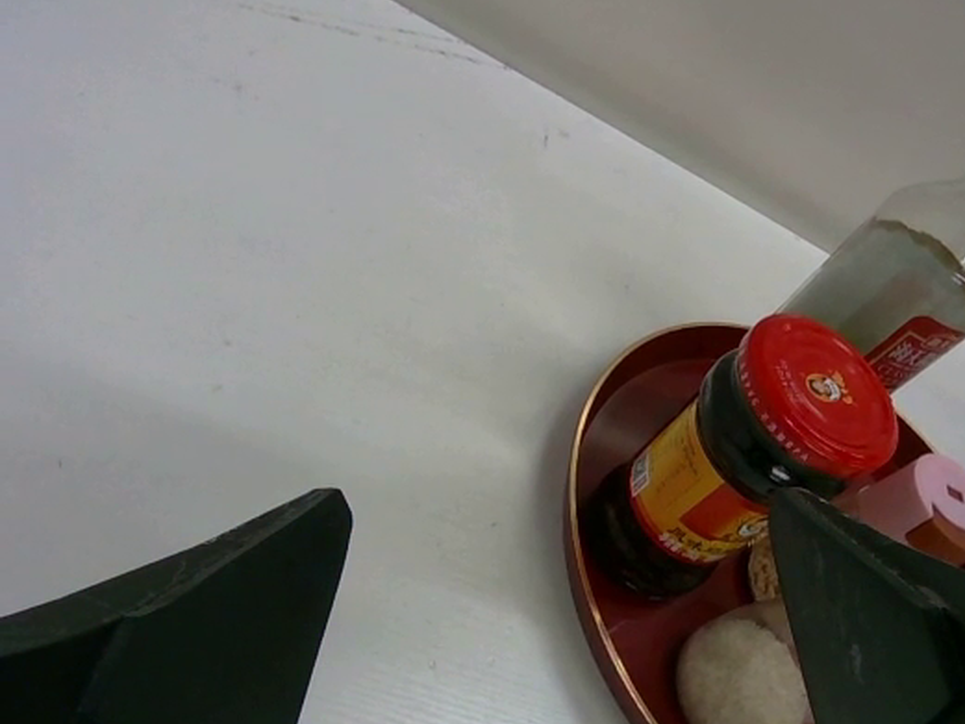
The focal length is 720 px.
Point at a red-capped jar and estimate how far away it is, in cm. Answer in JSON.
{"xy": [791, 410], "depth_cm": 23.9}
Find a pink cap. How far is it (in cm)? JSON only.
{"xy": [928, 506], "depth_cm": 29.1}
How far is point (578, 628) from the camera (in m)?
0.316
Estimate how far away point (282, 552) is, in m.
0.118
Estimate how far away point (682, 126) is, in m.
0.595
